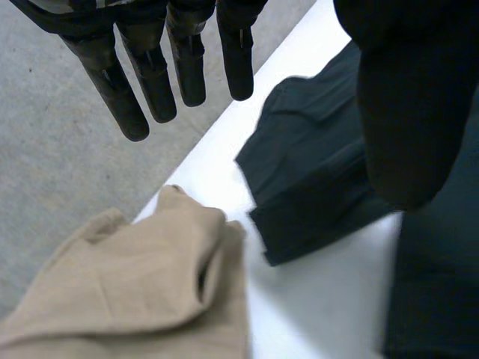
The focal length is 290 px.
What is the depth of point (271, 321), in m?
0.224
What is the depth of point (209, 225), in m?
0.252
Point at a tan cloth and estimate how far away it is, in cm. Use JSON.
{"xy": [152, 288], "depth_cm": 23.2}
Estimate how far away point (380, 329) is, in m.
0.173
